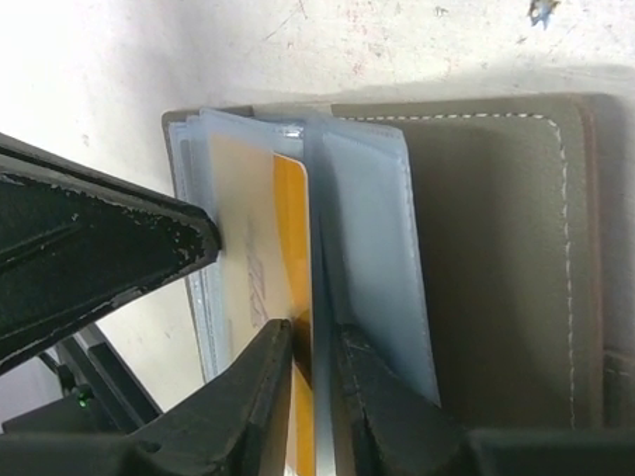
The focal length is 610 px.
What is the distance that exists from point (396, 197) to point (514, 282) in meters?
0.03

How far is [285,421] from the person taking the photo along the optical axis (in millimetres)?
136

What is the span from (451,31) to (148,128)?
153 mm

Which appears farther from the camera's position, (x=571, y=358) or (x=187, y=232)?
(x=187, y=232)

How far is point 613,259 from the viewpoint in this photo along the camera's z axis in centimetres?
9.4

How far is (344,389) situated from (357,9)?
0.08 metres

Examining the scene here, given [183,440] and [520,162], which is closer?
[183,440]

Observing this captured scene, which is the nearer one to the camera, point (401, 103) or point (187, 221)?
point (401, 103)

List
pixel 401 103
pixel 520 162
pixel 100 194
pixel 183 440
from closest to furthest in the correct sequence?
1. pixel 183 440
2. pixel 520 162
3. pixel 401 103
4. pixel 100 194

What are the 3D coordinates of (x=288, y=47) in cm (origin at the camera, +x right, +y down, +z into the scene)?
(-0.7, -4.6, 14.8)

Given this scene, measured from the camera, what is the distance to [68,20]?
0.906 ft

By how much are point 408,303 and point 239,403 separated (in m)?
0.04

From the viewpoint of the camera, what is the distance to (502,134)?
102mm

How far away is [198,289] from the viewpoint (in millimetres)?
211

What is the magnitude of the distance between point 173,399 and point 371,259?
0.712 feet

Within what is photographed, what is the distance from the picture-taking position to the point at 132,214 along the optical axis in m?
0.16

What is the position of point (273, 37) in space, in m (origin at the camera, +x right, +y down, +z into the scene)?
(-0.011, -0.049, 0.152)

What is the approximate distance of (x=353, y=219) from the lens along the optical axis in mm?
128

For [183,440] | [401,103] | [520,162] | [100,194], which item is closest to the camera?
[183,440]

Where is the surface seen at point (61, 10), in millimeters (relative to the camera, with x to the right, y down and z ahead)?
(-116, -103, 279)

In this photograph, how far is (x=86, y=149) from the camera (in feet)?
1.01

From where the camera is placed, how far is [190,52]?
190 mm

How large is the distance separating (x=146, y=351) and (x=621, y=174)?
277mm
